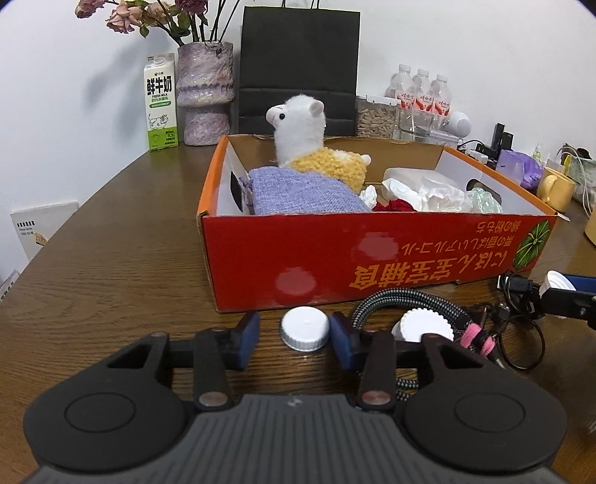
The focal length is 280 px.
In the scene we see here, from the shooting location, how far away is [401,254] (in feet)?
0.56

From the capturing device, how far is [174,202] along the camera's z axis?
324 mm

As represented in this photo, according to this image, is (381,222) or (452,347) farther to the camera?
(381,222)

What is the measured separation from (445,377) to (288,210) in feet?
0.57

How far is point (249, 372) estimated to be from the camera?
0.14 m

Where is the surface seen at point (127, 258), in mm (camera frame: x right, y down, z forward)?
(-156, 9, 225)

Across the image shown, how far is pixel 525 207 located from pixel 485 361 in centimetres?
27.1

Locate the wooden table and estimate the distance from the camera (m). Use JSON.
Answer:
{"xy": [111, 260], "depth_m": 0.221}

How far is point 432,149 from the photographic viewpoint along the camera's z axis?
0.37 m

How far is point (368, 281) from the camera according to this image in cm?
18.0

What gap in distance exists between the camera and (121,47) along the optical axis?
0.48m

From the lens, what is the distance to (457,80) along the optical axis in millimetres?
614

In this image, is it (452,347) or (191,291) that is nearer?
(452,347)

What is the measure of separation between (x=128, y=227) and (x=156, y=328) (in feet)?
0.53

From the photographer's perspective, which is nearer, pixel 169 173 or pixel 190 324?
pixel 190 324

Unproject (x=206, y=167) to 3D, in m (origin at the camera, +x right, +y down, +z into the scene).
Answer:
(-0.151, -0.138, 0.440)

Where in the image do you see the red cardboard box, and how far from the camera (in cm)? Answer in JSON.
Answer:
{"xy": [372, 256], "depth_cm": 16.6}

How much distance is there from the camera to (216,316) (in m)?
0.18

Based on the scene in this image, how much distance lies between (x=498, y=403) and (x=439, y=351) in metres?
0.04

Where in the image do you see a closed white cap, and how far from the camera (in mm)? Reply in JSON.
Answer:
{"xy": [305, 330], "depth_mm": 159}
